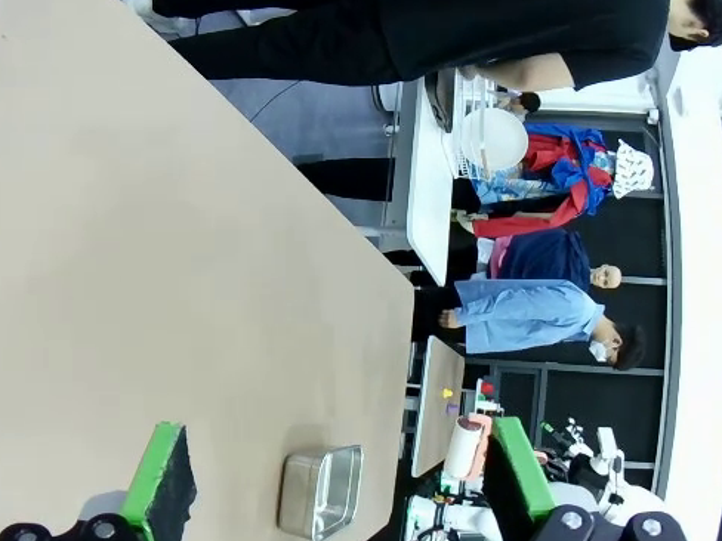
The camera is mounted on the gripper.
- estimated depth of the point at (644,408) (m): 3.98
- depth reading for the point at (398,0) (m): 1.05
- the point at (252,284) distance from viewpoint (m): 0.58
- 3D distance between the point at (292,121) and the point at (527,164) (m): 1.11
- the point at (449,154) or the point at (292,121) in front: point at (449,154)
- the point at (527,164) camera depth (m): 2.07
